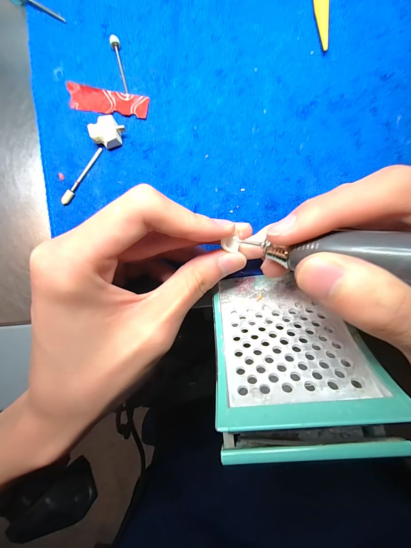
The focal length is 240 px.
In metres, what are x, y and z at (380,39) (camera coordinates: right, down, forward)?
(0.114, -0.153, 0.155)

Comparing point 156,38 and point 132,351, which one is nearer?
point 132,351

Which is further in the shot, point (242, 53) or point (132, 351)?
point (242, 53)

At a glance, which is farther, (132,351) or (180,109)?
(180,109)

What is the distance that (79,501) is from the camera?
0.544ft

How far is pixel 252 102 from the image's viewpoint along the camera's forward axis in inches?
6.35

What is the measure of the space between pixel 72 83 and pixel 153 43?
0.065 m

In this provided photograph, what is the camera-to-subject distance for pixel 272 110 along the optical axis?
0.160 meters

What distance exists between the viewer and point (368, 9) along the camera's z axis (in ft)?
0.510

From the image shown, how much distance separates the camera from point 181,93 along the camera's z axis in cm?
16.6

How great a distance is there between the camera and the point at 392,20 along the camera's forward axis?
15.4 cm

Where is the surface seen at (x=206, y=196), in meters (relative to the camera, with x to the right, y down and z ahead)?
(0.001, -0.054, 0.163)

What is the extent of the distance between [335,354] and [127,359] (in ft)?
0.330

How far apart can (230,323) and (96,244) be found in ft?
0.284

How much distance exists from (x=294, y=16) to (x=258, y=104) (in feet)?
0.211

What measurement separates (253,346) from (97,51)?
9.19 inches

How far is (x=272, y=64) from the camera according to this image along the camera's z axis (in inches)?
6.36

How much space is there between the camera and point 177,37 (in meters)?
0.167

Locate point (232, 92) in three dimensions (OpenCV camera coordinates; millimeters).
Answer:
(18, -125, 163)

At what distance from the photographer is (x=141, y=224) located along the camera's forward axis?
0.328 feet

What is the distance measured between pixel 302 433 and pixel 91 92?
9.80 inches
